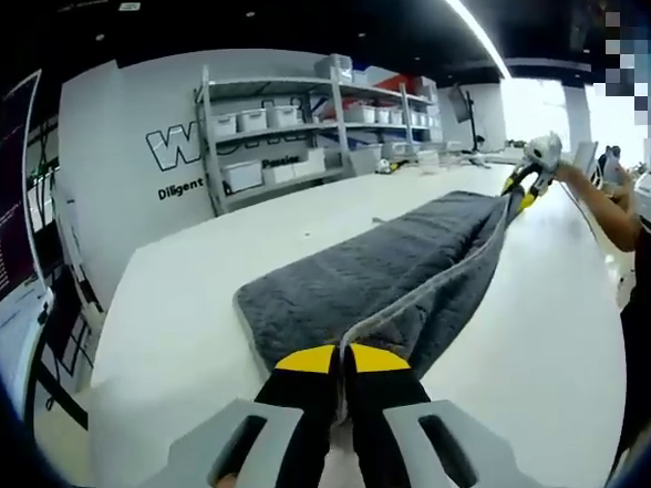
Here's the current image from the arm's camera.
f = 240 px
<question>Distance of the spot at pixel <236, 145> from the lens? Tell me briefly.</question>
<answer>The spot at pixel <236, 145> lies at roughly 244.2 centimeters from the camera.</answer>
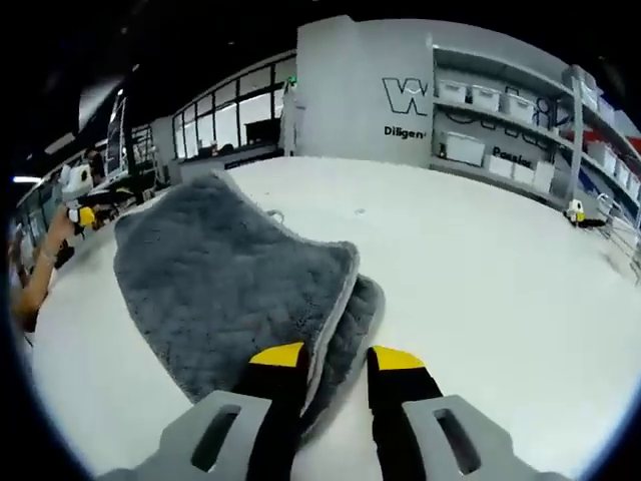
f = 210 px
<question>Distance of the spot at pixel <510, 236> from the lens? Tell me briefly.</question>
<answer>The spot at pixel <510, 236> lies at roughly 26.6 centimeters from the camera.</answer>
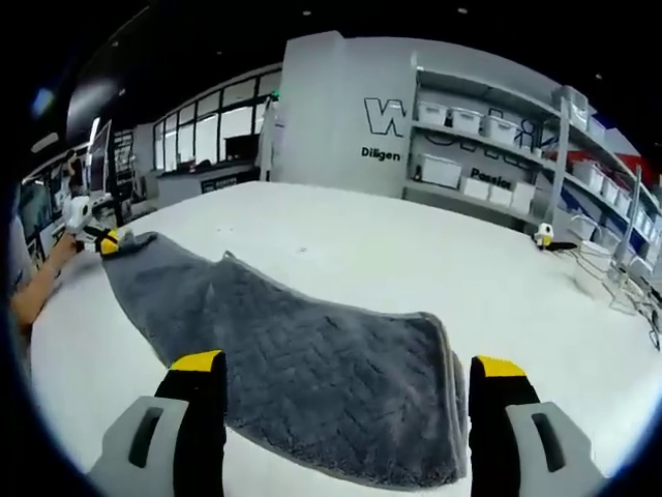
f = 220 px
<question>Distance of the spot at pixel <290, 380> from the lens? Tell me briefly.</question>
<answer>The spot at pixel <290, 380> lies at roughly 16.5 centimeters from the camera.</answer>
